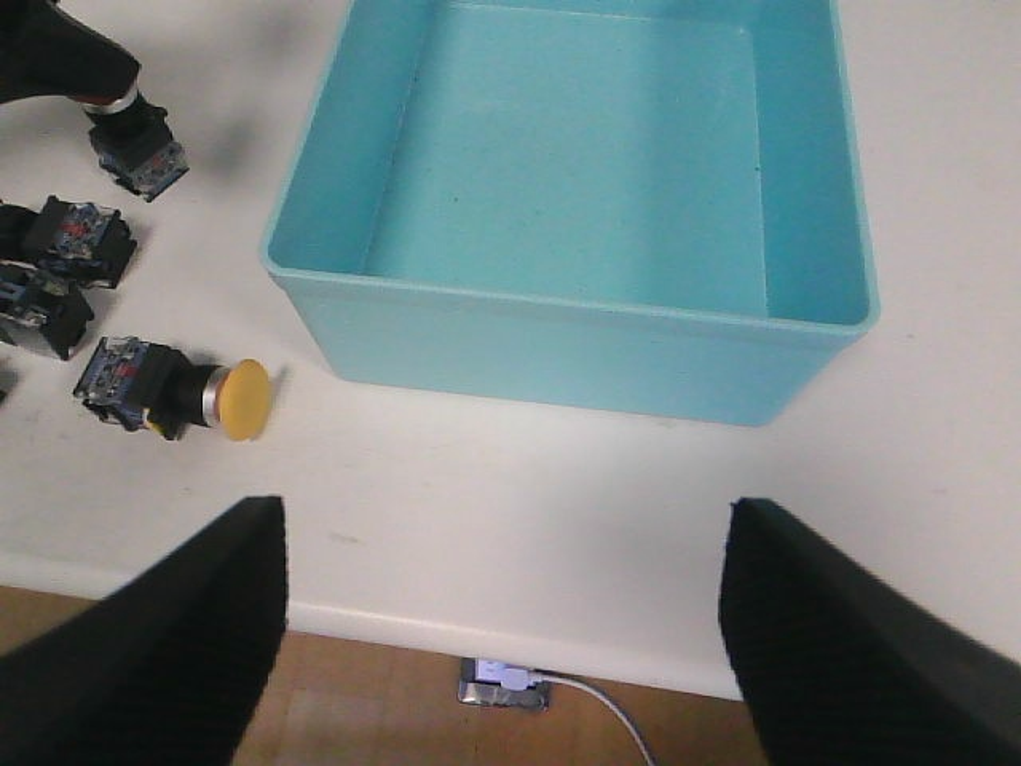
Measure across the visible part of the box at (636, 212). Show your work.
True size ~ 24.0 cm
Opposite edges: (278, 212), (863, 212)
Size in pixels = 863 - 278 = 585 px
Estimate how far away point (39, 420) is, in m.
0.387
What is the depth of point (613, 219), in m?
0.448
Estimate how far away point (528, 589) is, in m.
0.350
